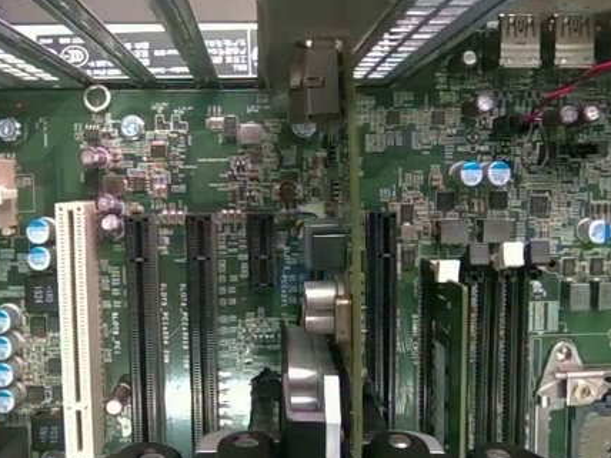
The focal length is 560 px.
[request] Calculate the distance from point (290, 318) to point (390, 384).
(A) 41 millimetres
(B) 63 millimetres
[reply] A
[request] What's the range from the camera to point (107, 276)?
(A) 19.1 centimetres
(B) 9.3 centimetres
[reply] A
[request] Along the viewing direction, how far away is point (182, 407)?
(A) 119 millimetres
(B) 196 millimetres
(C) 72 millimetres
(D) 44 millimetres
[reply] B
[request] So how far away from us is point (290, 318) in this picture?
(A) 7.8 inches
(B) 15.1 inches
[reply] A
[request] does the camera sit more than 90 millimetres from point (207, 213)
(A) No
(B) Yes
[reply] B
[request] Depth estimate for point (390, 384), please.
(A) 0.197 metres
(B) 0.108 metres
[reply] A
